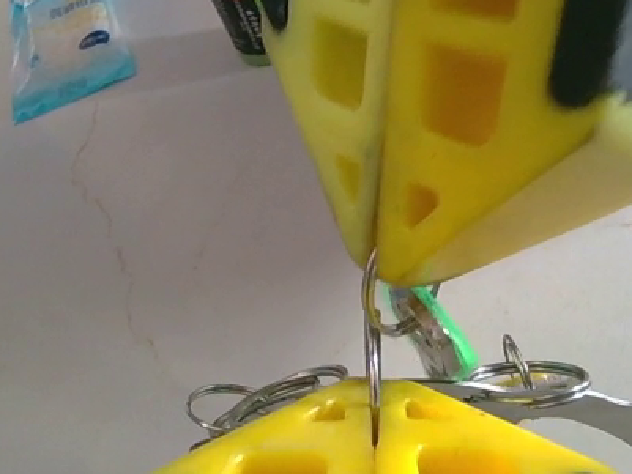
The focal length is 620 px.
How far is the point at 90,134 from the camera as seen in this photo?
42.4 centimetres

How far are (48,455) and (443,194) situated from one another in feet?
0.97

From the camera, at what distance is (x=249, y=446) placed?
0.248ft

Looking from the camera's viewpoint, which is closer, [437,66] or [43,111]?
[437,66]

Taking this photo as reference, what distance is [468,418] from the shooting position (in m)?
0.08

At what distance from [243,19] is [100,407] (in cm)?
23.4

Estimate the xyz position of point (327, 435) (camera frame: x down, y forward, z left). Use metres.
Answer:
(0.024, 0.077, -0.002)

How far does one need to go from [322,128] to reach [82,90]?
416mm

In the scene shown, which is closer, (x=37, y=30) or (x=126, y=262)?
(x=126, y=262)

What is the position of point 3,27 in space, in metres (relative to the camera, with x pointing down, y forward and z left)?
(-0.178, 0.530, 0.263)

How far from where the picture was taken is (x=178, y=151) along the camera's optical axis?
393mm

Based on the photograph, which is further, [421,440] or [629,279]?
[629,279]

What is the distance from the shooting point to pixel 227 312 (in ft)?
1.05

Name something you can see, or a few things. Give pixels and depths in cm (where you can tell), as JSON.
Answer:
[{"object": "worktop", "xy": [52, 279], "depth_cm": 36.4}, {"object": "keyring", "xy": [371, 350]}]

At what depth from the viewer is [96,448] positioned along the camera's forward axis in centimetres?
30.3

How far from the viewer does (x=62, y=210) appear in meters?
0.39

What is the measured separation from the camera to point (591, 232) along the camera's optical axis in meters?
0.29

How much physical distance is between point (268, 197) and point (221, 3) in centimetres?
12.8
